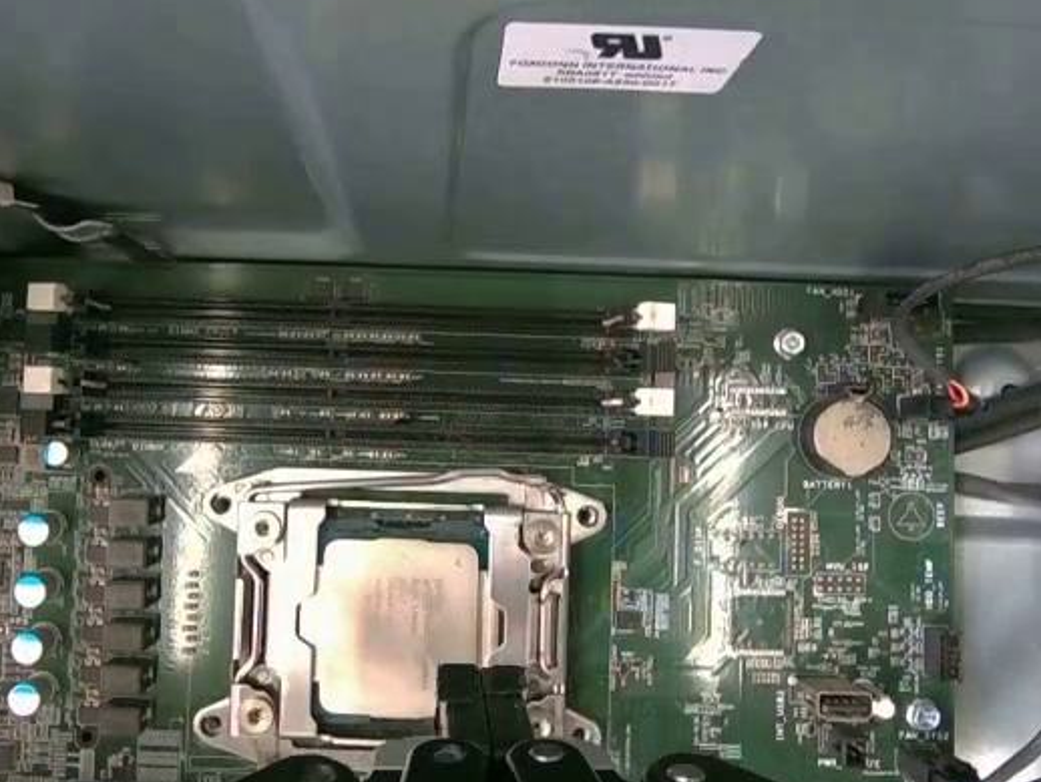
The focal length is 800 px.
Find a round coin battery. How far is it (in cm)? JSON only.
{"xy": [841, 435], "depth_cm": 20.0}
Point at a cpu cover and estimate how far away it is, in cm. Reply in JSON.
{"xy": [545, 590], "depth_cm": 19.8}
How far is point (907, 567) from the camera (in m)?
0.20
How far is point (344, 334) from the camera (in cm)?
20.6
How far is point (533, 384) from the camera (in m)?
0.20
